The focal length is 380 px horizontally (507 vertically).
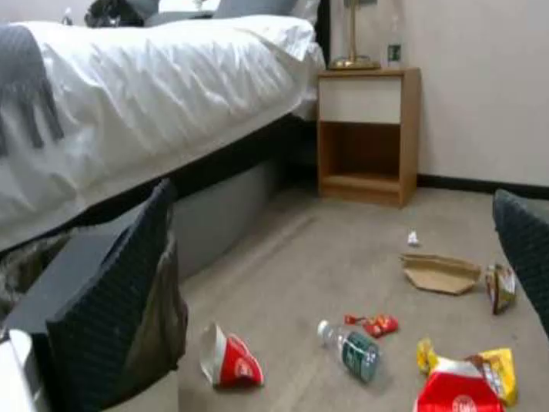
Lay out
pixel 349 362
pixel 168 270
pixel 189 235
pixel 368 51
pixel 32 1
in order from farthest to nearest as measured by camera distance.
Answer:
pixel 32 1 → pixel 368 51 → pixel 189 235 → pixel 349 362 → pixel 168 270

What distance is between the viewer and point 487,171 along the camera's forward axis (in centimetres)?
155.6

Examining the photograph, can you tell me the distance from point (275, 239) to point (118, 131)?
2.074 feet

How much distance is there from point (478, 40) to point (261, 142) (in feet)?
3.11

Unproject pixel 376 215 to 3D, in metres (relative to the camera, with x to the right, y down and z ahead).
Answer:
(0.410, 0.027, 1.460)

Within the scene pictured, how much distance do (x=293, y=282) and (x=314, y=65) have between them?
70.7 centimetres

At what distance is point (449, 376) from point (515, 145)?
1.20m

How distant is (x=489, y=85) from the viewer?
58.08 inches

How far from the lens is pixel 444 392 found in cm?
60.0

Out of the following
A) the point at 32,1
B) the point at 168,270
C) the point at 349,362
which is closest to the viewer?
the point at 168,270

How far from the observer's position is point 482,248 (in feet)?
3.81

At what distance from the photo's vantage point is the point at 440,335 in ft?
2.68

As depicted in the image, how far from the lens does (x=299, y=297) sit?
3.315 ft

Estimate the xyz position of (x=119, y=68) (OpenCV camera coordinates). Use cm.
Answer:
(-35.3, -23.8, 88.5)

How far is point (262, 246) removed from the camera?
51.50 inches

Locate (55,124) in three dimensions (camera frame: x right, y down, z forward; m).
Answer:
(-0.427, -0.120, 0.763)

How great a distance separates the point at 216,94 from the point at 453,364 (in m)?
0.83

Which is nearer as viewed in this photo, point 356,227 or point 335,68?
point 356,227

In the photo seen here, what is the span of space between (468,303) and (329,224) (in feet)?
1.97

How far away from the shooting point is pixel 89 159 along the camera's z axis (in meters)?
0.82

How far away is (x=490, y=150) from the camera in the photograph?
1532 mm

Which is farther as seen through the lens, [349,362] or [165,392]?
[349,362]

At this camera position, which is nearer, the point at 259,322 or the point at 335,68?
the point at 259,322
